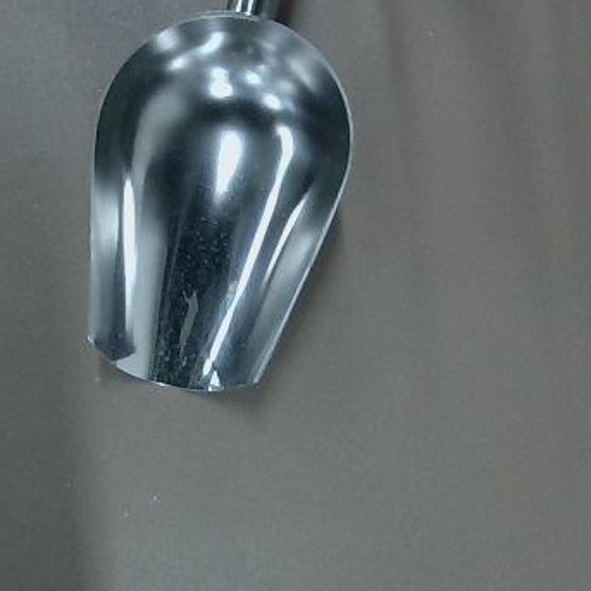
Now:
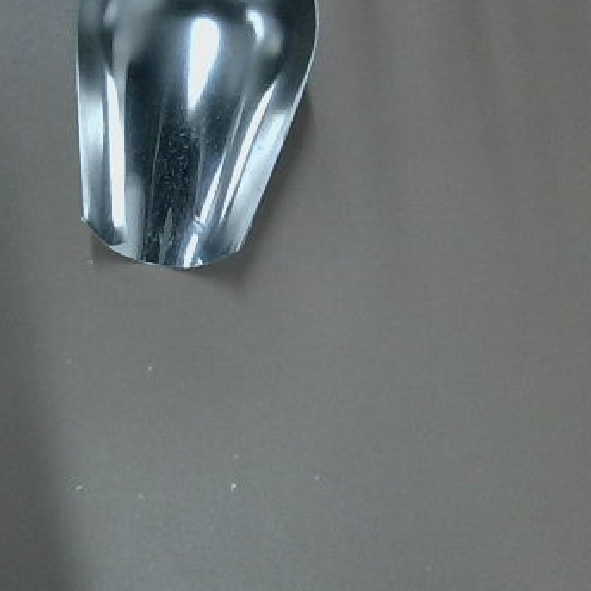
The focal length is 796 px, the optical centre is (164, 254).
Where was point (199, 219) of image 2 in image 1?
[216, 340]
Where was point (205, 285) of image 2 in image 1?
[220, 410]
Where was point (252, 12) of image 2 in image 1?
[281, 126]
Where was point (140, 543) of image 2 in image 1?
out of view
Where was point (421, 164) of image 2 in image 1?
[458, 289]
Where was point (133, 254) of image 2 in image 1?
[143, 373]
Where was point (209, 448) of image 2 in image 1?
[216, 588]
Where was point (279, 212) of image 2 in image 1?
[303, 334]
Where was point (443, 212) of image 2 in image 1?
[481, 342]
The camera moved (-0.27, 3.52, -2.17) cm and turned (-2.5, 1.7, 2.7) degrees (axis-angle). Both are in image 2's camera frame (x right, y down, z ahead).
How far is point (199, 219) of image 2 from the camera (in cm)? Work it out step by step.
Same point in image 1: (216, 340)
Lens distortion: small
With the camera's turn undone = (216, 340) rotated by (2.5, -1.7, -2.7) degrees = (195, 303)
Disparity in y = 303 − 219 = 84 px
Pixels from centre = 303 − 254 = 49 px
Depth = (focal length × move down − pixels from centre × move ahead) ÷ disparity = (796 × 3.52 − 49 × (-2.17)) ÷ 84 = (2801.92 − (-106.33)) ÷ 84 = 2908.25 ÷ 84 = 34.6 cm
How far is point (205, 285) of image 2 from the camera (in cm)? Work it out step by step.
Same point in image 1: (220, 410)
Lens distortion: small
With the camera's turn undone = (220, 410) rotated by (2.5, -1.7, -2.7) degrees = (202, 372)
Disparity in y = 372 − 285 = 87 px
Pixels from centre = 372 − 254 = 118 px
Depth = (focal length × move down − pixels from centre × move ahead) ÷ disparity = (796 × 3.52 − 118 × (-2.17)) ÷ 87 = (2801.92 − (-256.06)) ÷ 87 = 3057.98 ÷ 87 = 35.1 cm
